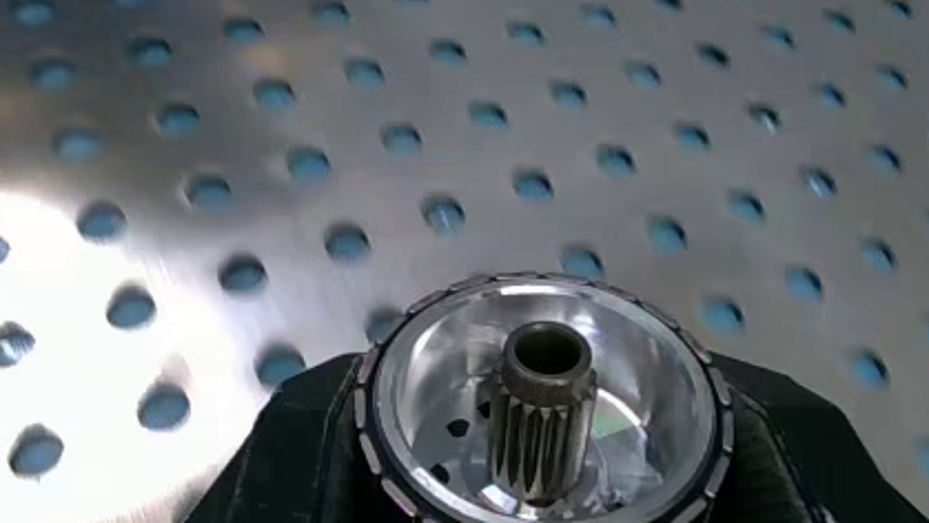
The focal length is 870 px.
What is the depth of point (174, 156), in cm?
13.5
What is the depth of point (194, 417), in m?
0.111
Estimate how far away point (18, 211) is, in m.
0.127
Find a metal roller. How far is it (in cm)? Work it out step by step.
Position in the image: (542, 464)
Opposite edges: (378, 500), (730, 440)
Size in pixels = sqrt((730 - 378)**2 + (500 - 440)**2) = 357 px
Real size ~ 3.2 cm
Depth = focal length * real size / size in pixels = 870 * 3.2 / 357 = 7.8 cm
